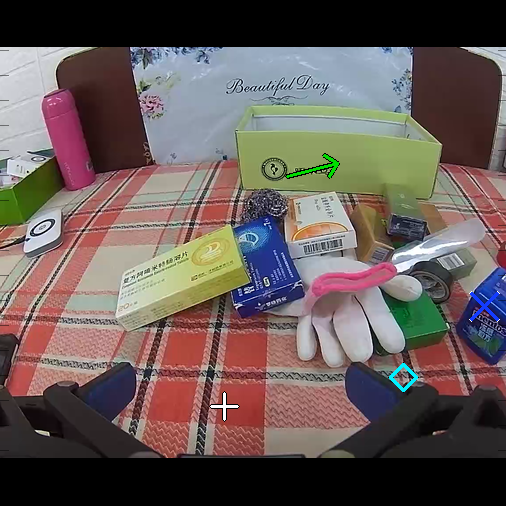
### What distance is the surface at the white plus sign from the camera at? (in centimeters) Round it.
21 cm

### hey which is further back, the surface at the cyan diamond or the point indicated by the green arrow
the point indicated by the green arrow

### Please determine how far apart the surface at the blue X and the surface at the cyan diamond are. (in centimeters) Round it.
9 cm

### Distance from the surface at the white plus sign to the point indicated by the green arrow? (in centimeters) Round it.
33 cm

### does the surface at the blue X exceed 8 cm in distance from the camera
yes

